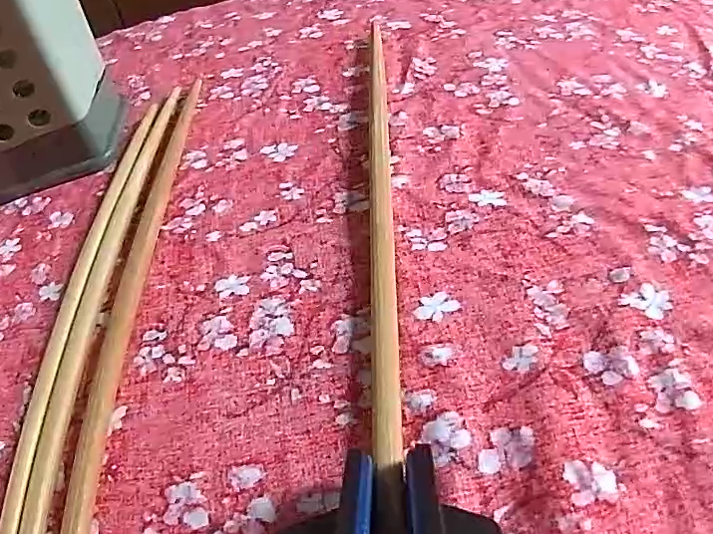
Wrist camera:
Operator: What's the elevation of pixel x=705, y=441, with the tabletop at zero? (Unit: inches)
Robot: ~0.0 inches.
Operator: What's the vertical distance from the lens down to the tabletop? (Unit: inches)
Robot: ~4.9 inches.
